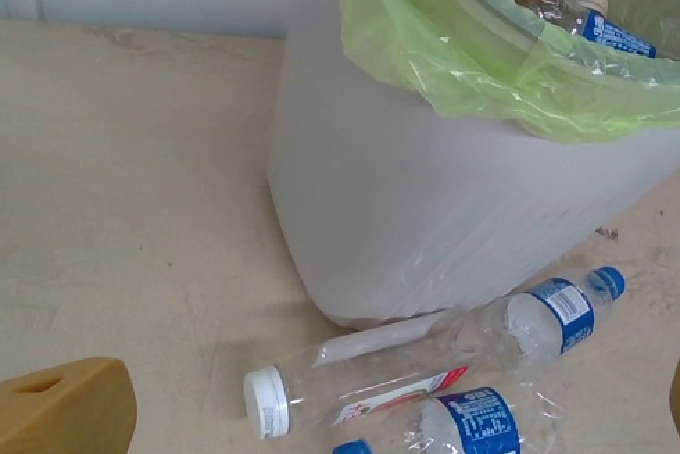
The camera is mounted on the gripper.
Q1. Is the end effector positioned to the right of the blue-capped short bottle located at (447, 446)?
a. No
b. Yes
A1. a. No

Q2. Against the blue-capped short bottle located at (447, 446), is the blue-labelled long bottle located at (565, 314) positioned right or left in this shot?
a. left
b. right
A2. b. right

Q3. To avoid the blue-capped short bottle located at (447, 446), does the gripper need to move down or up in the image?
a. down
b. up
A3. b. up

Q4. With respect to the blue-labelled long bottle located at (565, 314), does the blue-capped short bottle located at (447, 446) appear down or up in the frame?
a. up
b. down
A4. b. down

